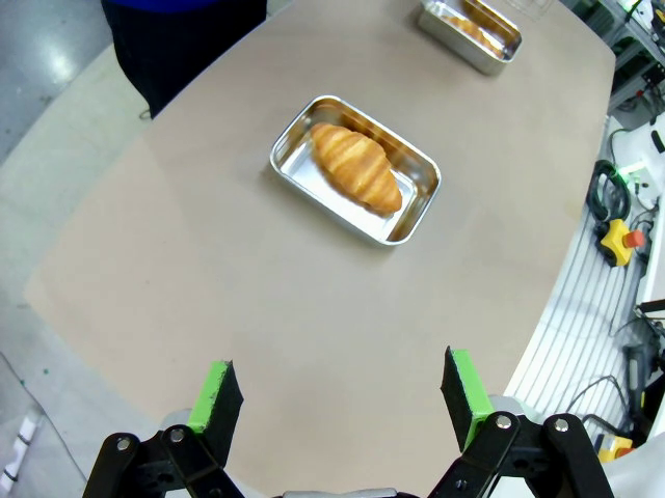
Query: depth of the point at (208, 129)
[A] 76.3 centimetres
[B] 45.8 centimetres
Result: [B] 45.8 centimetres
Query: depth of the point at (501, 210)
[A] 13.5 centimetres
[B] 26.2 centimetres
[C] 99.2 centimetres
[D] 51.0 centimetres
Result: [D] 51.0 centimetres
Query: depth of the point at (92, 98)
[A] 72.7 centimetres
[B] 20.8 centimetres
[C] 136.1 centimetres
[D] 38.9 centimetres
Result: [C] 136.1 centimetres
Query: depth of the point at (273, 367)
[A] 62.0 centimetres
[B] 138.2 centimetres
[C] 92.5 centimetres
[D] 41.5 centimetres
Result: [D] 41.5 centimetres
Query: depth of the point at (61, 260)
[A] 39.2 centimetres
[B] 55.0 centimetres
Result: [A] 39.2 centimetres
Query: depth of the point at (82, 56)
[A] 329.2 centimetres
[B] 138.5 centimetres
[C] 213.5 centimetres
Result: [B] 138.5 centimetres
